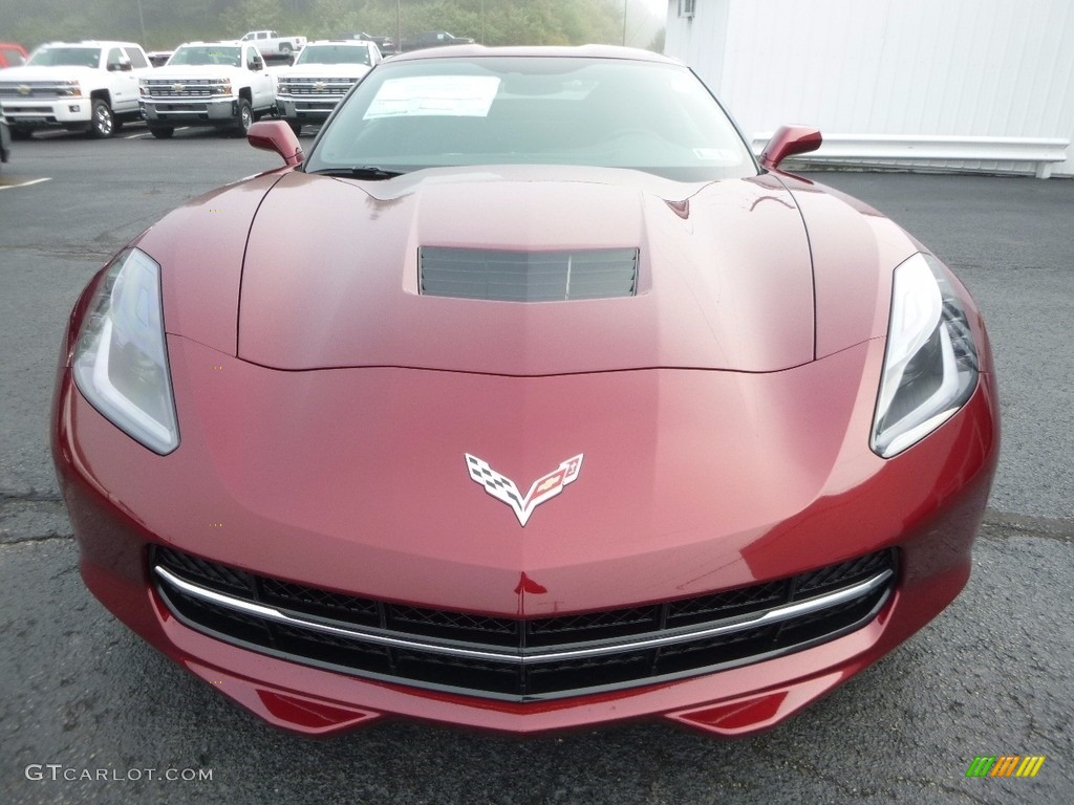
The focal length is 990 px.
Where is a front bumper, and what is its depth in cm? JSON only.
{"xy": [503, 563], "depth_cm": 176.2}
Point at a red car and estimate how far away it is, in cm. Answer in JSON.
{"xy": [523, 413], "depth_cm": 194.8}
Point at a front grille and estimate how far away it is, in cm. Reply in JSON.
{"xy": [520, 638], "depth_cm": 183.9}
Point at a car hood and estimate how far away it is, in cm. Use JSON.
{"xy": [379, 312], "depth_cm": 219.8}
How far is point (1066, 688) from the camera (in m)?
2.336
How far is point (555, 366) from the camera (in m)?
2.039
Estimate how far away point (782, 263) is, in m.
2.403
